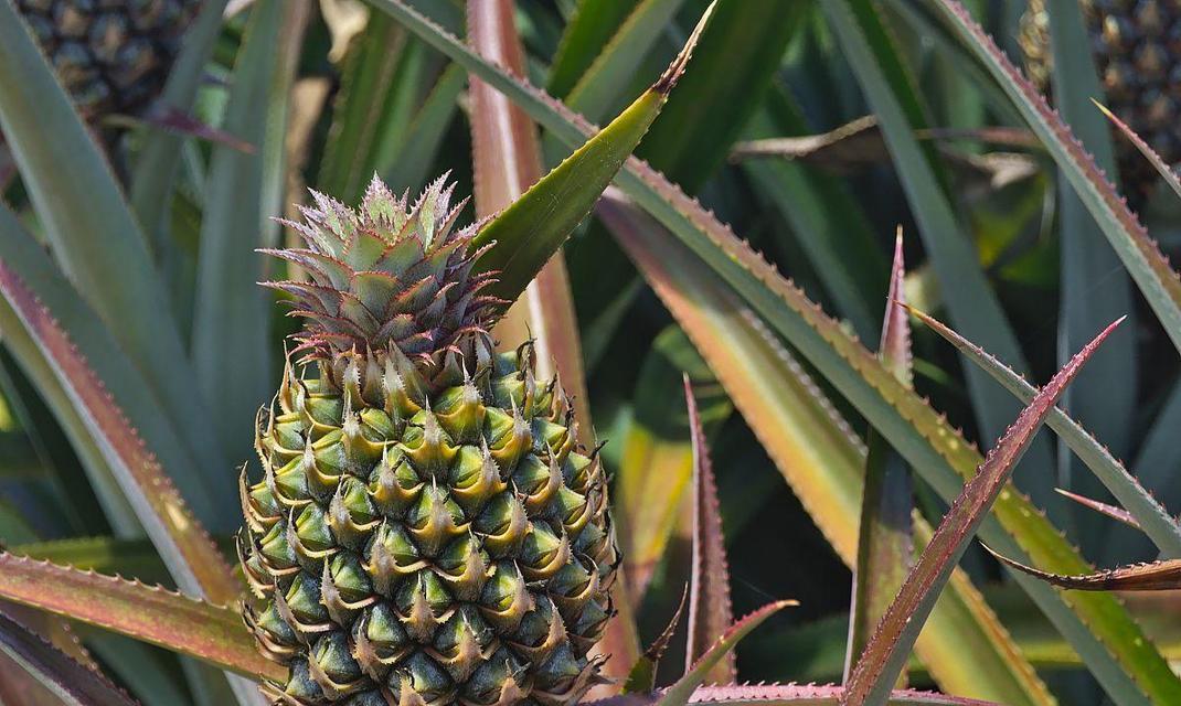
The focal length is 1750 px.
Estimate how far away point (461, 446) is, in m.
0.542
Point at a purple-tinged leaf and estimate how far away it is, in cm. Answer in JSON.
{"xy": [883, 489], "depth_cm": 65.8}
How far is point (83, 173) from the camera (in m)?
0.749
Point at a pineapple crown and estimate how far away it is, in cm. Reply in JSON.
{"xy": [387, 278], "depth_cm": 53.5}
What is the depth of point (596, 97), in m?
0.825
